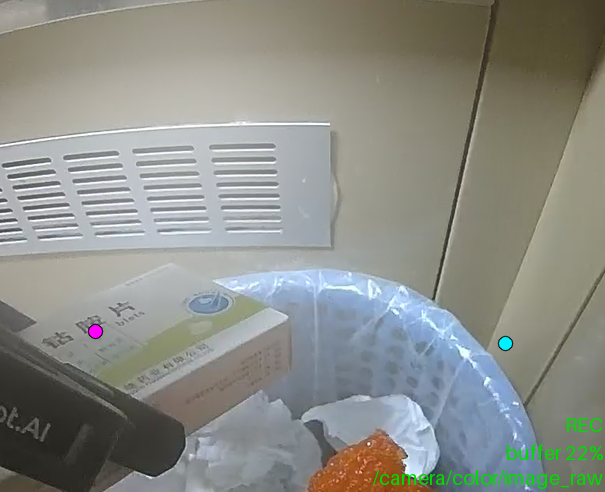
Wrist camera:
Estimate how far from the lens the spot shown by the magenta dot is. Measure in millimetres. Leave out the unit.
191
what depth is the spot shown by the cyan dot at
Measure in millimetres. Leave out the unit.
321
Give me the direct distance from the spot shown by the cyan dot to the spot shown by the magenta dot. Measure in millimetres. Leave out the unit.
229
